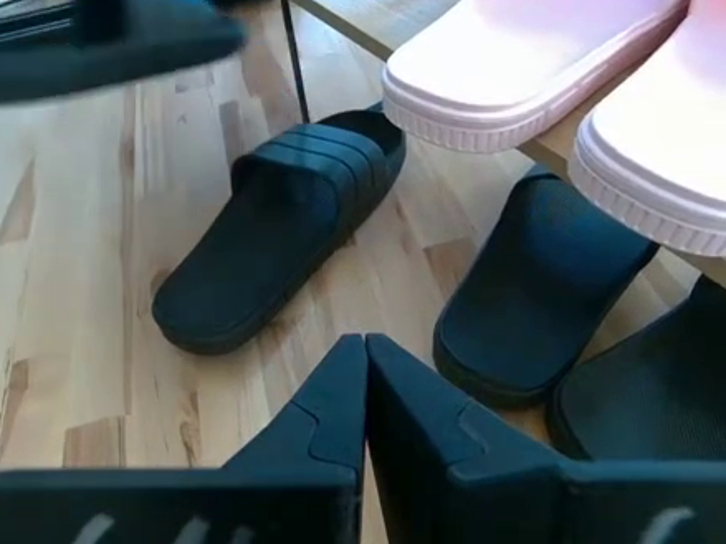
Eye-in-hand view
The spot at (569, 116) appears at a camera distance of 245 mm.
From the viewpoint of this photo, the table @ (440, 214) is 418 mm away.
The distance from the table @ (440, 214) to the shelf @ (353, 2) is 163 mm.
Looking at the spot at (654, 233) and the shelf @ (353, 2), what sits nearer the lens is the spot at (654, 233).
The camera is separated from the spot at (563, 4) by 267 mm.
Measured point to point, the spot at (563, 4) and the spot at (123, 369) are 335 mm apart.
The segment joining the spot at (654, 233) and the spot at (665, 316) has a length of 159 mm.
